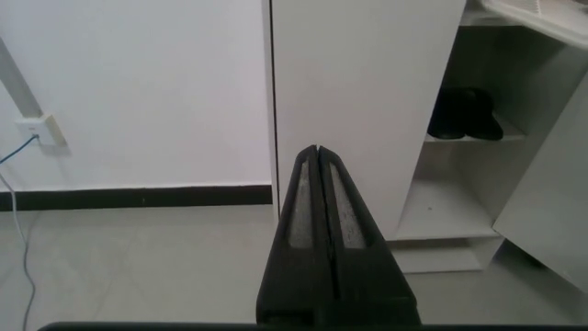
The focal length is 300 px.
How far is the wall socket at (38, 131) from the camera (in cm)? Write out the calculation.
Real span ≈ 7.7 cm
Edges: (23, 134), (59, 129)
Span in the image = √((59 - 23)² + (134 - 129)²) = 36 px
Depth = focal length × real span / span in the image = 300 × 7.7 / 36 = 64.2 cm
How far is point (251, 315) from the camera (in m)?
0.612
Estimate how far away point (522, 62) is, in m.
0.540
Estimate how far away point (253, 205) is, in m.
0.835
